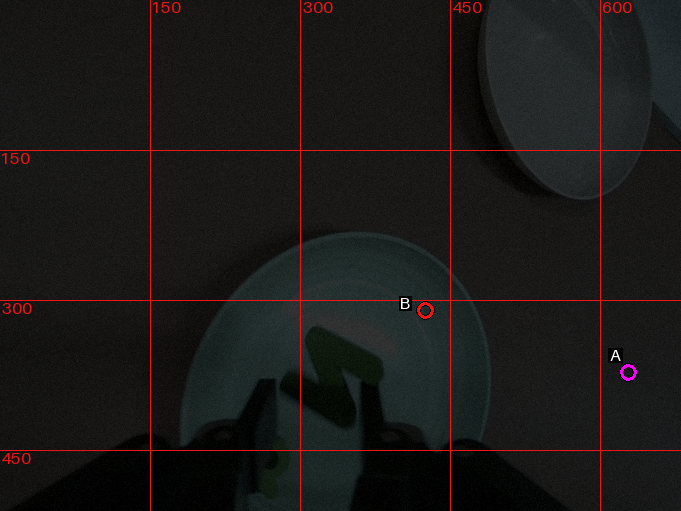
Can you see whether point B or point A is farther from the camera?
point A
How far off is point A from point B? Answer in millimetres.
262
